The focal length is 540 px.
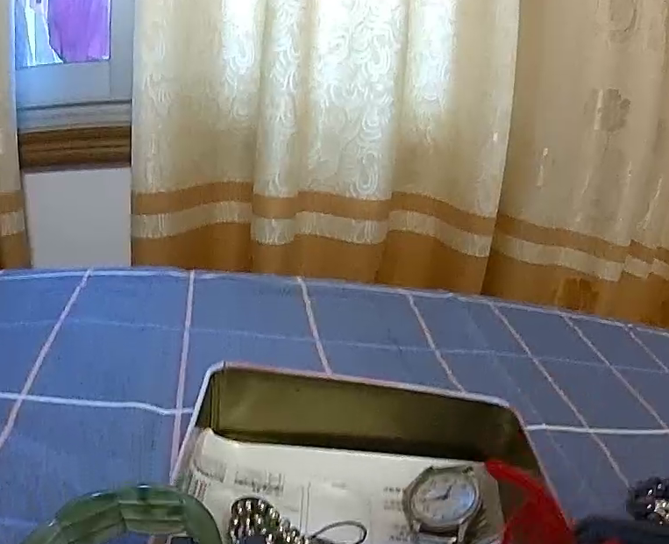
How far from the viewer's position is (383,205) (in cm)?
79.3

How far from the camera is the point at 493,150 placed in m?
0.791

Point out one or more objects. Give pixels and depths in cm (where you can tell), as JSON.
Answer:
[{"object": "open tin", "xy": [370, 395], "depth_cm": 24.5}, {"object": "bead chain", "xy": [281, 536]}, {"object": "wristwatch", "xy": [445, 502], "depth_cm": 22.2}]

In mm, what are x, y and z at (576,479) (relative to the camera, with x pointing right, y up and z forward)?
(147, -108, 277)

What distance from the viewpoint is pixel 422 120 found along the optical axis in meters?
0.831

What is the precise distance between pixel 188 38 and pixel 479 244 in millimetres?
519

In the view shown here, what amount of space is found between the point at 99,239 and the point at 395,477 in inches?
27.88

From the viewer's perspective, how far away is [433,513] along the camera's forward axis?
218mm

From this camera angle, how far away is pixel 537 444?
0.302m

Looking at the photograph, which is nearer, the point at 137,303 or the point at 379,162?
the point at 137,303

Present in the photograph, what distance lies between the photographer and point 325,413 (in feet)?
0.818

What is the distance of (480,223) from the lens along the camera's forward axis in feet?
2.733

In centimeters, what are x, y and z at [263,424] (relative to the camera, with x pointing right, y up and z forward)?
(-3.4, -7.3, 25.2)

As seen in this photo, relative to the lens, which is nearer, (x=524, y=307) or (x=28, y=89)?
(x=524, y=307)

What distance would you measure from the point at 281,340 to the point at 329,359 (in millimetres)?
36

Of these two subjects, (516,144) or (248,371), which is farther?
(516,144)

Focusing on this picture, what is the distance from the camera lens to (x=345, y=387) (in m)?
0.243

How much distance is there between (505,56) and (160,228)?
56.9cm
